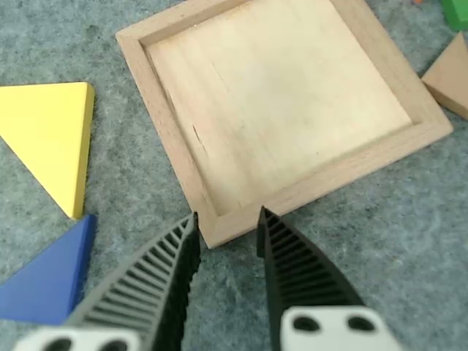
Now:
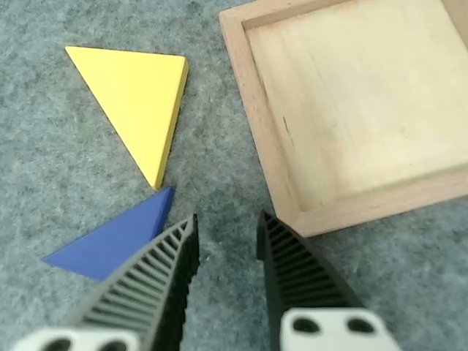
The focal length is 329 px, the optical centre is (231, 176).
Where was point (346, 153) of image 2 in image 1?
[256, 151]
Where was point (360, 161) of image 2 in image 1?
[270, 158]
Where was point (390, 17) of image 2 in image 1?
[279, 15]
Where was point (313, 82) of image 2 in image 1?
[216, 89]
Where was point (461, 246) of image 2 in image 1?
[374, 221]
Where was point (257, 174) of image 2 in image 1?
[176, 186]
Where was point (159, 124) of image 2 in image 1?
[70, 153]
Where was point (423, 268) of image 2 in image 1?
[341, 249]
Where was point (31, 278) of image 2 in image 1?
out of view
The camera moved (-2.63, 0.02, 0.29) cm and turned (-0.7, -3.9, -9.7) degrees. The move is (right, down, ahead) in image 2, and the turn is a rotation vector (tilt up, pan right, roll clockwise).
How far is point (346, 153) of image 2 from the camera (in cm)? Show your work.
Match in image 1: (256, 151)
Lens distortion: small
Without the rotation = (256, 151) rotated by (0.7, 3.9, 9.7) degrees = (283, 153)
Parallax in x = 283 - 346 = -63 px
Pixels from centre = 283 - 231 = 52 px
Depth = (focal length * move right - pixels from centre * move ahead) / parallax = (329 * (-2.63) - 52 * 0.29) / (-63) = (-865.27 - 15.08) / (-63) = -880.35 / (-63) = 14.0 cm
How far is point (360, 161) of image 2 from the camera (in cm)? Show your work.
Match in image 1: (270, 158)
Lens distortion: small
Without the rotation = (270, 158) rotated by (0.7, 3.9, 9.7) degrees = (296, 163)
Parallax in x = 296 - 360 = -64 px
Pixels from centre = 296 - 231 = 65 px
Depth = (focal length * move right - pixels from centre * move ahead) / parallax = (329 * (-2.63) - 65 * 0.29) / (-64) = (-865.27 - 18.85) / (-64) = -884.12 / (-64) = 13.8 cm
